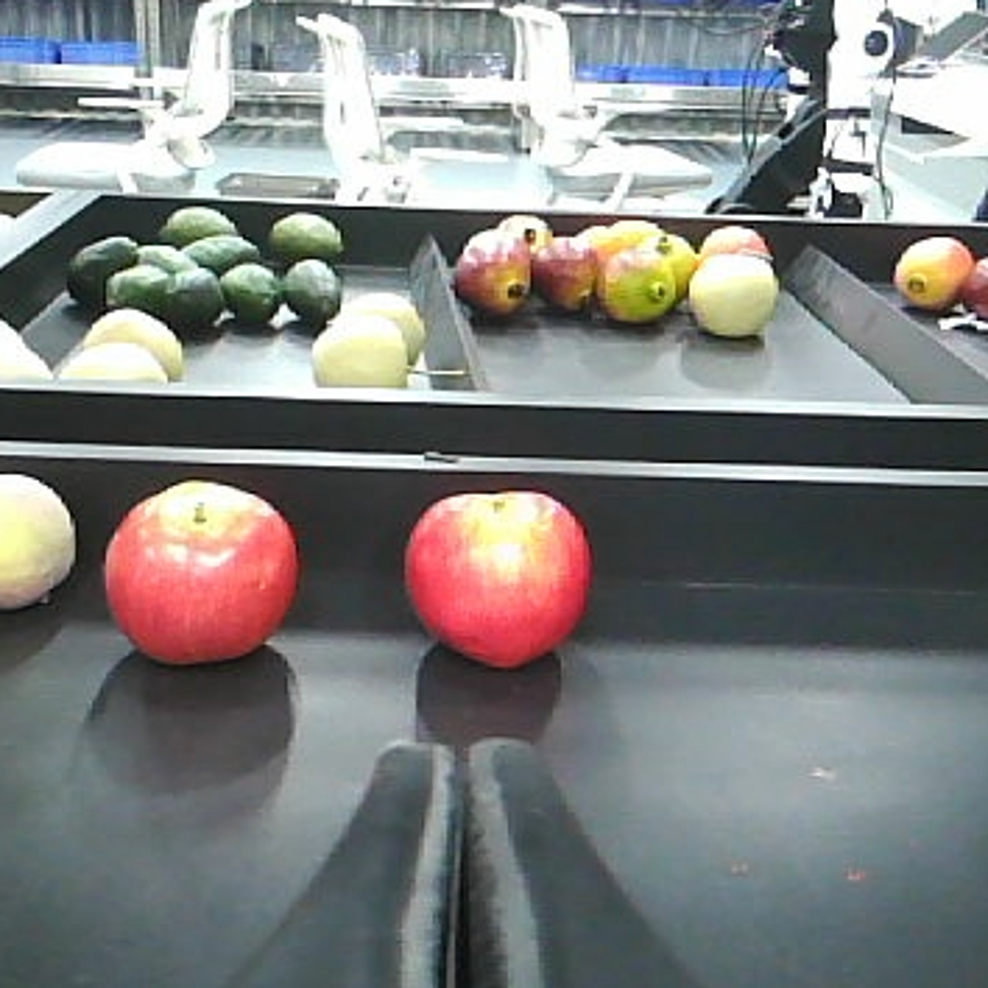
Operator: How wide must the gripper open to fit around the deep-red apple at (x=498, y=559)?
Robot: 9.7 cm
Operator: how far away is the deep-red apple at (x=498, y=559) from the camera in this shot
Robot: 69.9 cm
